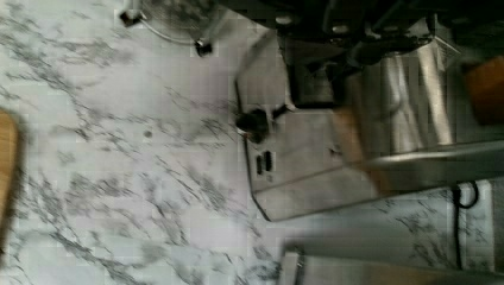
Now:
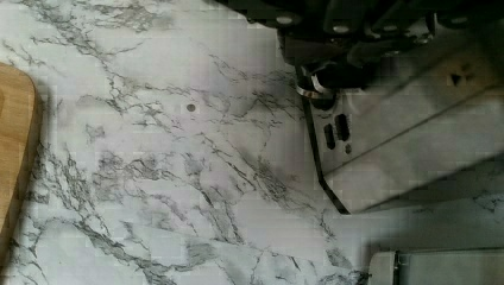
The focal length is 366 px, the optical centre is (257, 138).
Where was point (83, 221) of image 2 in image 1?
[58, 232]
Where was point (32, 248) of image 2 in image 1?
[16, 255]
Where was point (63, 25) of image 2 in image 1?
[35, 62]
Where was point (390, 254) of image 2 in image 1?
[295, 255]
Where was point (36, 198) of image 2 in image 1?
[17, 215]
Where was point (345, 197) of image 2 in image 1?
[268, 211]
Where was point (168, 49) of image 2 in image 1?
[128, 82]
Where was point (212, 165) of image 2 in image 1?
[164, 183]
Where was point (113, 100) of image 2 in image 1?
[81, 129]
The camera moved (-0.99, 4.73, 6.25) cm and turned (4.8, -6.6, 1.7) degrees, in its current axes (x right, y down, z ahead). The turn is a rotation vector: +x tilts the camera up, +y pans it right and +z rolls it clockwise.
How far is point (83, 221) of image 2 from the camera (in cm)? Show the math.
Match in image 1: (58, 232)
Lens distortion: small
Corrected for the turn = (58, 232) rotated by (-4.8, 6.6, -1.7) degrees = (109, 265)
Shift in y = 265 - 221 = 44 px
Pixels from centre = 265 - 138 = 127 px
Depth = (focal length × move down - pixels from centre × move ahead) / shift = (366 × 4.73 - 127 × 6.25) / 44 = (1731.18 - 793.75) / 44 = 937.43 / 44 = 21.3 cm
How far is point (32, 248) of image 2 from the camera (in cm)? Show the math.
Match in image 1: (16, 255)
Lens distortion: small
Corrected for the turn = (16, 255) rotated by (-4.8, 6.6, -1.7) degrees = (70, 287)
Shift in y = 287 - 248 = 39 px
Pixels from centre = 287 - 138 = 149 px
Depth = (focal length × move down - pixels from centre × move ahead) / shift = (366 × 4.73 - 149 × 6.25) / 39 = (1731.18 - 931.25) / 39 = 799.93 / 39 = 20.5 cm
